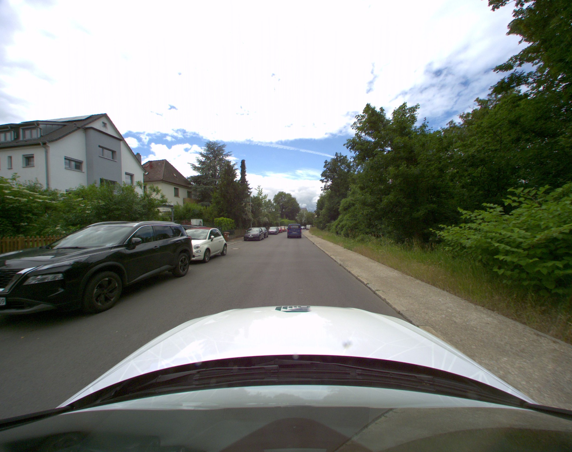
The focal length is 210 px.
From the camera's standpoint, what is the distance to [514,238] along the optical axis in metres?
3.77

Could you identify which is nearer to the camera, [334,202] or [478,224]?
[478,224]

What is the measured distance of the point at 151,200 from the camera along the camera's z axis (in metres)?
10.2

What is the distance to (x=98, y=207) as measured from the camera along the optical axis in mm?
7761

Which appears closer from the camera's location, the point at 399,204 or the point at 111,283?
the point at 111,283

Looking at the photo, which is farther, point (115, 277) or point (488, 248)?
point (115, 277)

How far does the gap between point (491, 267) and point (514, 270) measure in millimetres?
699

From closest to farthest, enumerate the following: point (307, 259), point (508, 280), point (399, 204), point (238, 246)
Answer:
point (508, 280), point (307, 259), point (399, 204), point (238, 246)

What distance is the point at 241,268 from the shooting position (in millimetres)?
7887

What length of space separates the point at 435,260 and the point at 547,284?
90.3 inches

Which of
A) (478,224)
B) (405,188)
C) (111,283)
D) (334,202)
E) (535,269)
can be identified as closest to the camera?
(535,269)

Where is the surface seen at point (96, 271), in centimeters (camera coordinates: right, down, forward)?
(-345, 83, 382)

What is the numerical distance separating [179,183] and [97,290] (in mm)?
36879

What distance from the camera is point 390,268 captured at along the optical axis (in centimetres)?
703

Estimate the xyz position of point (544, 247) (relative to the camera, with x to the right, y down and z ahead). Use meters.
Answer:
(3.97, 0.35, 3.34)

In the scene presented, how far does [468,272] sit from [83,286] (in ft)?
24.7

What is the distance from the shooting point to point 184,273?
6.68 meters

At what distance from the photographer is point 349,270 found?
7.06m

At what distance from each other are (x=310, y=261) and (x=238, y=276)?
364 centimetres

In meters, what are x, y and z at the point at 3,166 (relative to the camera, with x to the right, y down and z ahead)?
(-23.67, -4.77, 17.70)

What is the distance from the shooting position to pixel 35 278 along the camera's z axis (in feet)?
10.9

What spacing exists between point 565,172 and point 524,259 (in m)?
9.38

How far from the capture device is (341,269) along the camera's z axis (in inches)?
302
